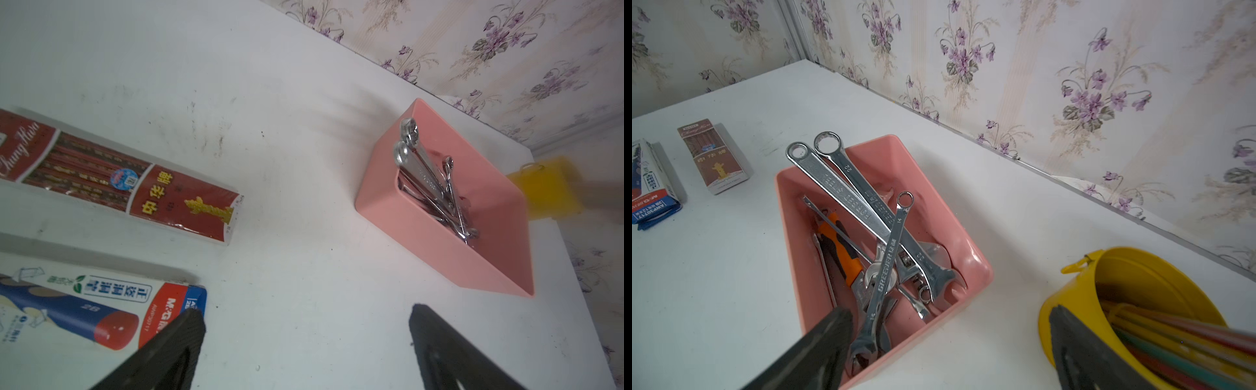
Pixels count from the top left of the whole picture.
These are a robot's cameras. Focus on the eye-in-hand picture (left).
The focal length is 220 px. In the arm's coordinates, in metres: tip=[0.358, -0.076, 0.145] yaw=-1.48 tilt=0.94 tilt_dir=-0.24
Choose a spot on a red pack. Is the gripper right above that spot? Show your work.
Red pack: pixel (117, 183)
Where the gripper would land: (250, 301)
Offset right in the picture ≈ -0.127 m
Offset up in the picture ≈ 0.092 m
Picture right, in the arm's axes = (cos(yaw), sin(yaw)) = (cos(-1.48), sin(-1.48)) = (0.091, -0.996)
Picture up, in the arm's axes = (-sin(yaw), cos(yaw)) = (0.996, 0.091)
Move = offset right × picture right + offset up × picture up = -0.127 × (0.091, -0.996) + 0.092 × (0.996, 0.091) = (0.080, 0.135) m
Target = tip + move = (0.358, -0.076) + (0.080, 0.135) = (0.438, 0.059) m
Distance to move = √(0.080² + 0.135²) = 0.157 m
Lined up (within 0.02 m)? 0.157 ≥ 0.02, so no
